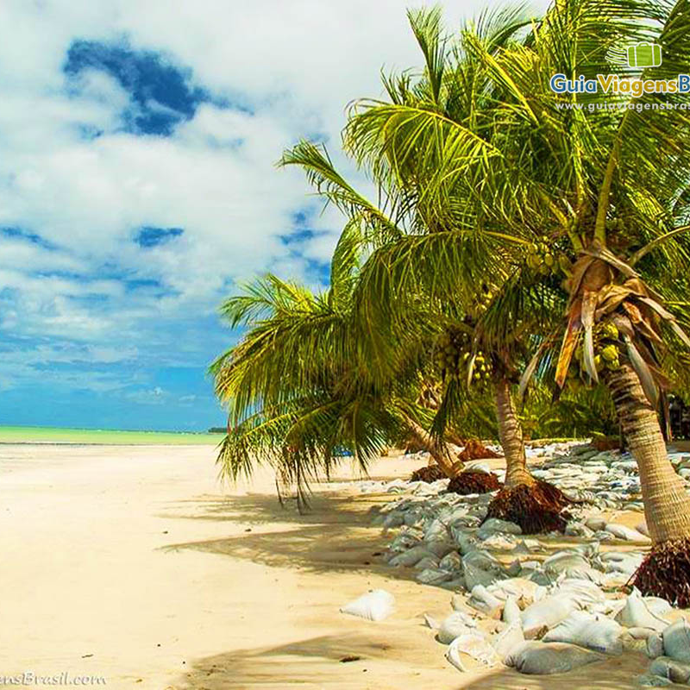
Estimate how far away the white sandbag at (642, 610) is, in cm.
436.7
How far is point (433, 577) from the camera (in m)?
6.469
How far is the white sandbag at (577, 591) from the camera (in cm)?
493.0
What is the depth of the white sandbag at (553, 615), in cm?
446.5
